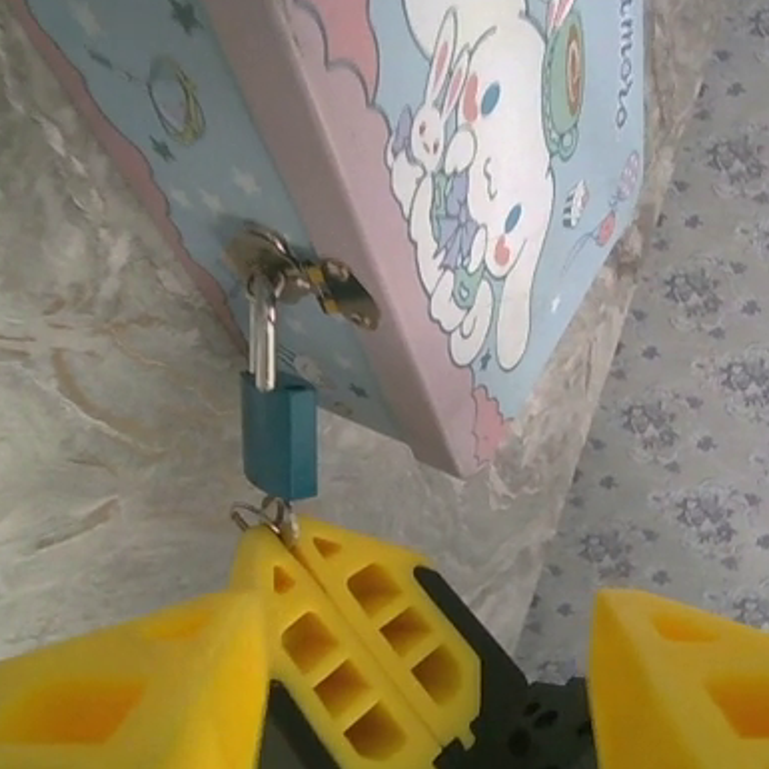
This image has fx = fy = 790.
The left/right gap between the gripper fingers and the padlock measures thirty-one millimetres to the left.
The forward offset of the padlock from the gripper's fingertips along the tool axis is seventy-four millimetres.
